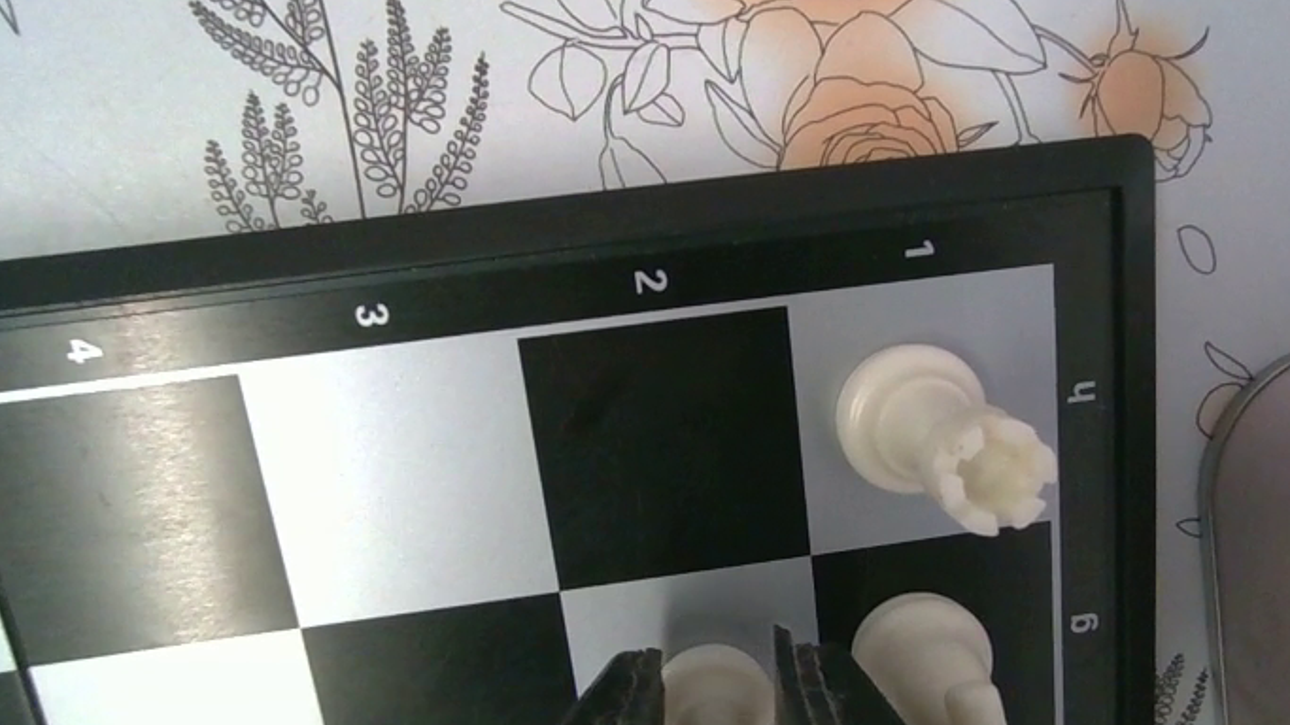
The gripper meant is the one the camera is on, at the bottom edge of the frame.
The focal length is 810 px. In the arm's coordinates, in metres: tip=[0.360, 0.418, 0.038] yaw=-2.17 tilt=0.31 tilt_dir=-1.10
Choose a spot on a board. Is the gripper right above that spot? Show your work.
Board: pixel (354, 469)
Where the gripper would land: (734, 680)
Offset right in the image ≈ -0.044 m
Offset up in the image ≈ 0.027 m
Image right, in the arm's axes = (cos(yaw), sin(yaw)) = (cos(-2.17), sin(-2.17)) = (-0.564, -0.826)
Image up, in the arm's axes = (-sin(yaw), cos(yaw)) = (0.826, -0.564)
Move = offset right × image right + offset up × image up = -0.044 × (-0.564, -0.826) + 0.027 × (0.826, -0.564) = (0.047, 0.021) m
New position = tip + move = (0.360, 0.418) + (0.047, 0.021) = (0.407, 0.439) m
Length of the move = √(0.047² + 0.021²) = 0.051 m
Lined up (within 0.02 m)? 0.051 ≥ 0.02, so no
